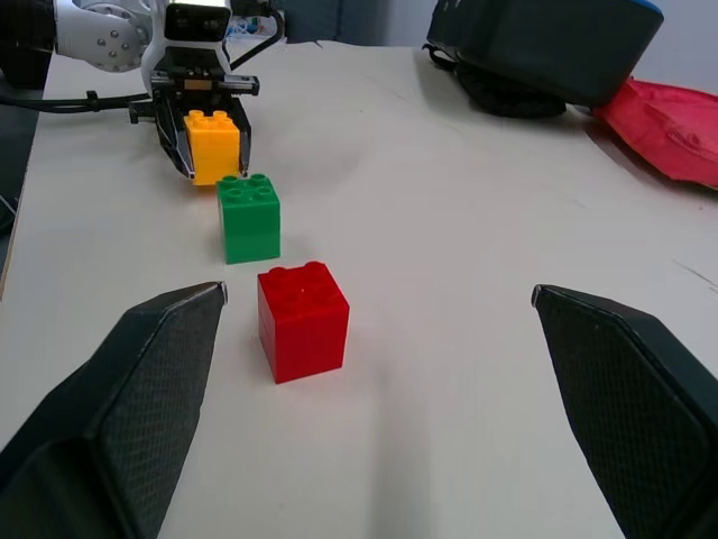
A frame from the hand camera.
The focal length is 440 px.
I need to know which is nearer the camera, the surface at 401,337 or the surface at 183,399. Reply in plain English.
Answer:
Between the surface at 401,337 and the surface at 183,399, the one that comes first in depth is the surface at 183,399.
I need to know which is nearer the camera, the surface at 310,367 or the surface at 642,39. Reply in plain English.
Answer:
Between the surface at 310,367 and the surface at 642,39, the one that comes first in depth is the surface at 310,367.
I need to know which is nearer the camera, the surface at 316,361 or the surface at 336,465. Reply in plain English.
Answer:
Between the surface at 316,361 and the surface at 336,465, the one that comes first in depth is the surface at 336,465.
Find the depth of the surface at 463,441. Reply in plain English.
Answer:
The camera sees the surface at 463,441 at a depth of 0.179 meters.
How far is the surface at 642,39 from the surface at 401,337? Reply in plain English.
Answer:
The surface at 642,39 and the surface at 401,337 sit about 0.492 meters from each other.
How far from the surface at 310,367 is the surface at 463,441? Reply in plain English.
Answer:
The distance separating the surface at 463,441 and the surface at 310,367 is roughly 0.071 meters.
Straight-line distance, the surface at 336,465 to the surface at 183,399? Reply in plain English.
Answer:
The surface at 336,465 and the surface at 183,399 sit about 0.105 meters from each other.
